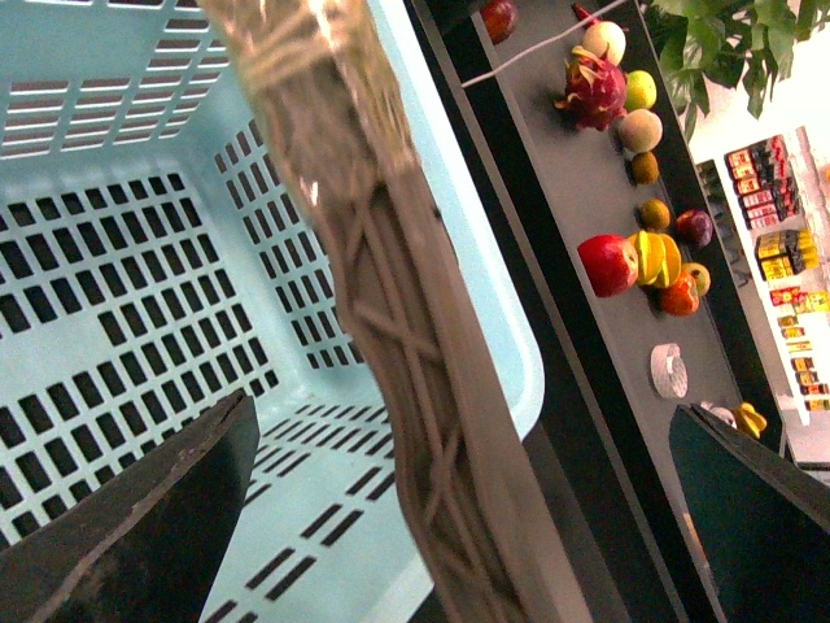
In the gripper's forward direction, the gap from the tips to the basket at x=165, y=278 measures 0.23 metres.
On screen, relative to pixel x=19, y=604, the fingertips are higher.
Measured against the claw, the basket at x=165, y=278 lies left.
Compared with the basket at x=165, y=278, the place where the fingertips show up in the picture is lower.
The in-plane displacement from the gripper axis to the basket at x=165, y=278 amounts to 0.18 metres left and 0.08 metres down.
